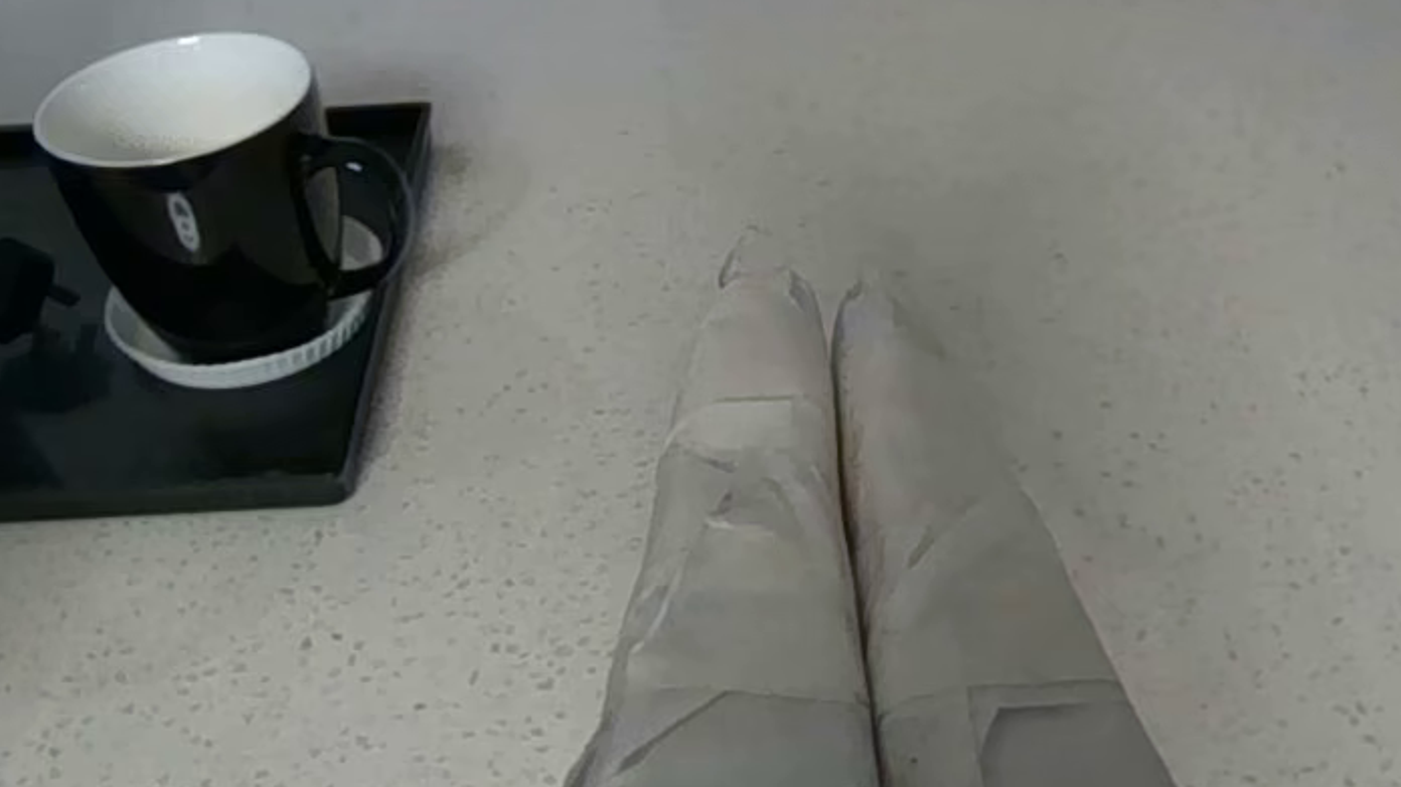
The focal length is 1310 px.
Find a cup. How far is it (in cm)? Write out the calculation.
Pixel: (158, 180)
Edge pixels: (107, 274), (318, 103)
Apparent span = sqrt((318 - 107)^2 + (274 - 103)^2) = 272 px
Actual span ≈ 9.0 cm
Distance from the camera = focal length * actual span / apparent span = 1310 * 9.0 / 272 = 43.3 cm
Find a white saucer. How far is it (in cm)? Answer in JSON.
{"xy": [248, 371], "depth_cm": 44.3}
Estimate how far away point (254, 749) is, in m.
0.35
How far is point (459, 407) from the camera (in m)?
0.44
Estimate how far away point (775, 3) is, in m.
0.64
